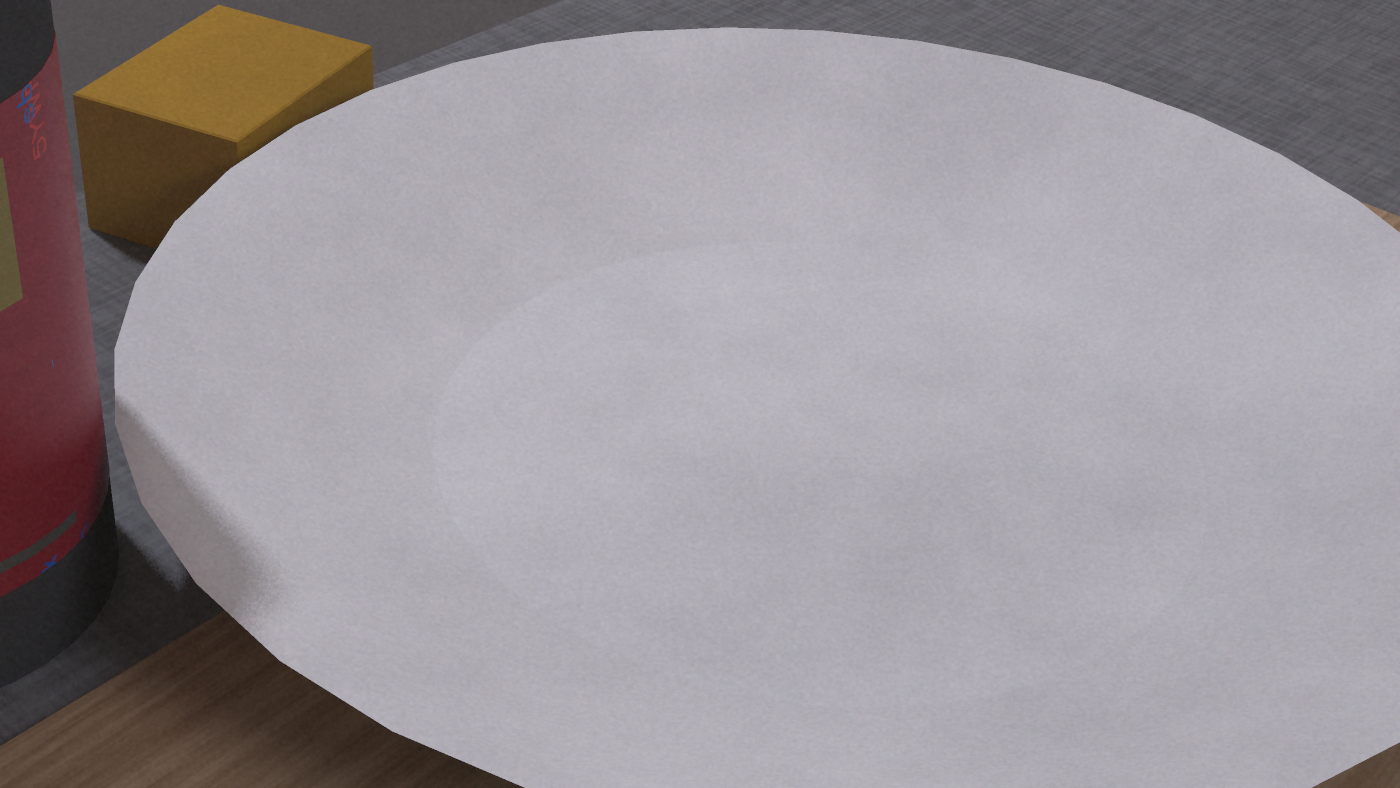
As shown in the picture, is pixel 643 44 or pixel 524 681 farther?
pixel 643 44

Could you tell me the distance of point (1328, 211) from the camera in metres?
0.36

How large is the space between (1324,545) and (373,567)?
136 millimetres

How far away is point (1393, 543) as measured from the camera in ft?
0.98

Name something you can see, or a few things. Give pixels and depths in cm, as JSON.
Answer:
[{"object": "block", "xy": [202, 112], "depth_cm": 36.1}]

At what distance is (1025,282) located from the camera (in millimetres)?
373

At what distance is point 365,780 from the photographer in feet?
0.89

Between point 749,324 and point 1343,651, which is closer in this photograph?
point 1343,651

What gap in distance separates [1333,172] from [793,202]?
118mm

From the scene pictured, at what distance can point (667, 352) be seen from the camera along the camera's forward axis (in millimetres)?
349

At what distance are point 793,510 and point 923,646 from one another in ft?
0.11

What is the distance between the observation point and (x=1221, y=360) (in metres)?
0.35

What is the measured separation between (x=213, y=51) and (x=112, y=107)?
2.6cm

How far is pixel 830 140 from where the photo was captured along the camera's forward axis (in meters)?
0.39

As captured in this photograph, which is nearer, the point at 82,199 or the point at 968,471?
the point at 968,471

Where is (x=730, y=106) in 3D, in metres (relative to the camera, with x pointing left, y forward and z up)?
(-0.006, 0.395, 0.054)

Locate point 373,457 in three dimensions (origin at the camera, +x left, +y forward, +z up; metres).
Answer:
(0.049, 0.315, -0.009)

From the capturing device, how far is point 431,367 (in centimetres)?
34.0
